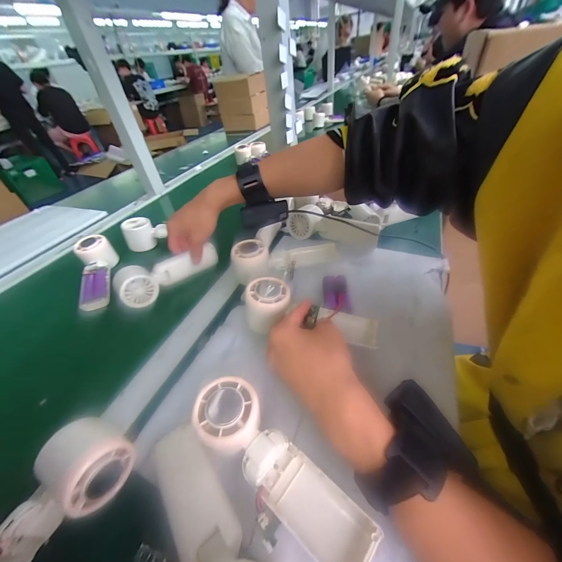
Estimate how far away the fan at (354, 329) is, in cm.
32.0
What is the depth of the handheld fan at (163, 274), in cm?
42.7
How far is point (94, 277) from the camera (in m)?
0.445
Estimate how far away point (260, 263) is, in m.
0.382
